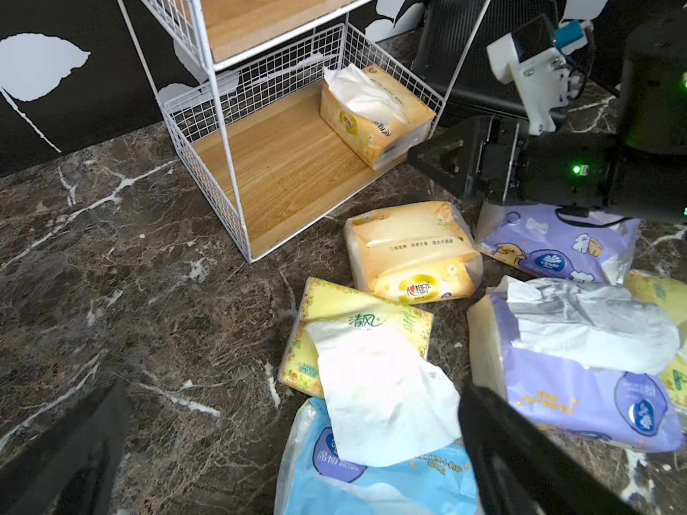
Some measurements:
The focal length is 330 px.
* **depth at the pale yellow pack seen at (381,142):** 40.5 centimeters.
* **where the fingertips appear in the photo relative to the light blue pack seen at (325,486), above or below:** Above.
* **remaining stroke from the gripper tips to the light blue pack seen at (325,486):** 7.0 centimeters.
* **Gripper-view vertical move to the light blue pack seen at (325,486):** Down.
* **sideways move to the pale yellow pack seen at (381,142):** Right by 10.1 centimeters.
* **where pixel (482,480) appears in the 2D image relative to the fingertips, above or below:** Below.
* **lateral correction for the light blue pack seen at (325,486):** Right.
